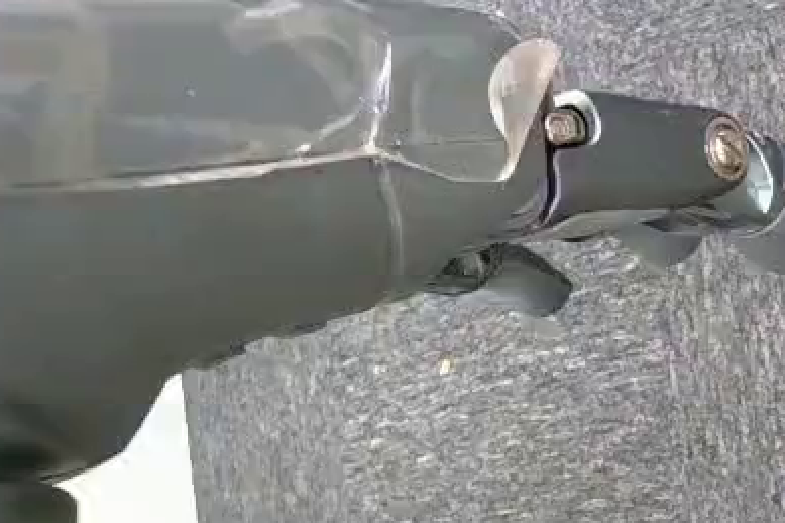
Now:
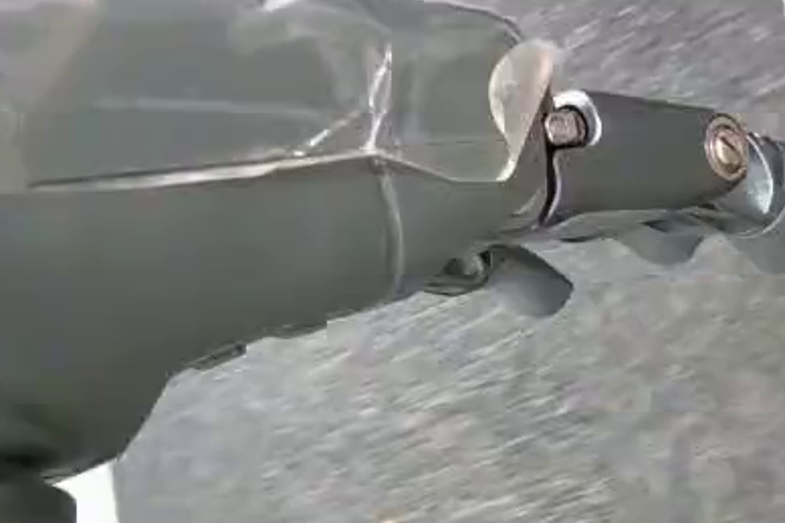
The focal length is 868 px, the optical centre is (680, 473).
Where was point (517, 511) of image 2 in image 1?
[573, 366]
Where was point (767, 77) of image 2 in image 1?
out of view
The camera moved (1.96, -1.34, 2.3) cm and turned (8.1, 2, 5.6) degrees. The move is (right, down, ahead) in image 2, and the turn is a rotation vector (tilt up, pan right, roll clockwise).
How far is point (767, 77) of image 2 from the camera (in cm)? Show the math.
Same point in image 1: out of view, so can't triangulate
Estimated depth ~ 75.3 cm
